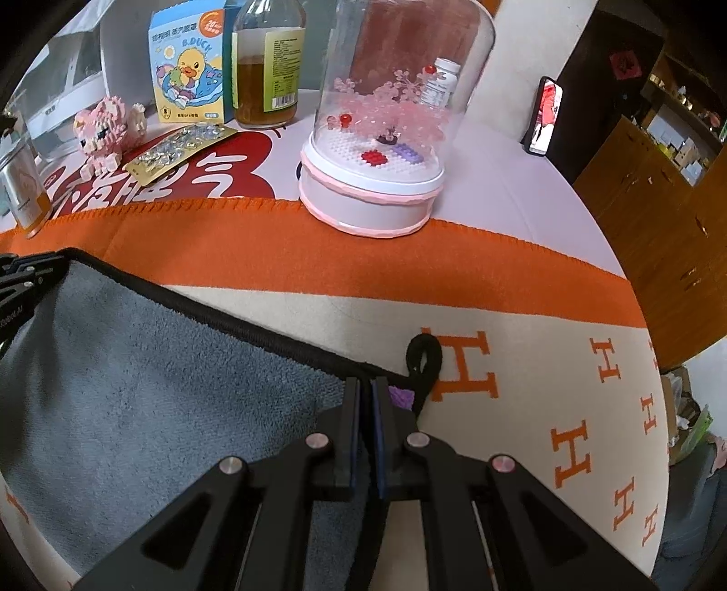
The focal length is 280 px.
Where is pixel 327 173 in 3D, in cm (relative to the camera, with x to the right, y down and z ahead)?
(-2.2, -8.3, 15.1)

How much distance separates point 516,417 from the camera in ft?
0.479

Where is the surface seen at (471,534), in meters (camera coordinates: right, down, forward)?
(0.023, 0.047, 0.041)

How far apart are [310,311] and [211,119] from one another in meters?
0.284

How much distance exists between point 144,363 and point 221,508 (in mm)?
102

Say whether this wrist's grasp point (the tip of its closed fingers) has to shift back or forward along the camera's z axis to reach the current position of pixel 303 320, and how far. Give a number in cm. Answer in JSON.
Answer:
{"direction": "forward", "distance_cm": 2.0}

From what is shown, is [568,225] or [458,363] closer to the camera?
[458,363]

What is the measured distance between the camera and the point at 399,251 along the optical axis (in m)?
0.186

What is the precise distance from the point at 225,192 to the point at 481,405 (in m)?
0.235

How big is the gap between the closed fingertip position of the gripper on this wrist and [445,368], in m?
0.051

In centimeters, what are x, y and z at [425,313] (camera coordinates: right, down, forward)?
(3.7, 0.0, 16.7)

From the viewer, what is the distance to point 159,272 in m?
0.142

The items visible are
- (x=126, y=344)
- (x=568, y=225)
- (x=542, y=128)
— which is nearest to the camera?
(x=126, y=344)

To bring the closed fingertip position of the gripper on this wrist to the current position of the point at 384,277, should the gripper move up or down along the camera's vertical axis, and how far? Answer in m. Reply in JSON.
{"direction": "up", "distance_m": 0.058}

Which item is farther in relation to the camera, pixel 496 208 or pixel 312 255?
pixel 496 208

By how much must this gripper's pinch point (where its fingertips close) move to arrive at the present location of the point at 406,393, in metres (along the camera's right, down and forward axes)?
(0.019, 0.003, 0.000)

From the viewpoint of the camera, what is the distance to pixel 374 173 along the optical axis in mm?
153

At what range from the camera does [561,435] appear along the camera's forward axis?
0.474 ft

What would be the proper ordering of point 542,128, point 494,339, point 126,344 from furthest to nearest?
point 542,128
point 494,339
point 126,344

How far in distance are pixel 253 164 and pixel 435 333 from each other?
20.7cm

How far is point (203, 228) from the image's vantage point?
16.4 centimetres

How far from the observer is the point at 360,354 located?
0.146 meters

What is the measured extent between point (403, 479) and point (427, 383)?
0.261 feet

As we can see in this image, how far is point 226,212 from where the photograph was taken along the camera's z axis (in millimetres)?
174

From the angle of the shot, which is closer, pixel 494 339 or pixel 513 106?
pixel 494 339

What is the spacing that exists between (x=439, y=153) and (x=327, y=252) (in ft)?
0.332

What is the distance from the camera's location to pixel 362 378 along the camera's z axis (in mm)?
128
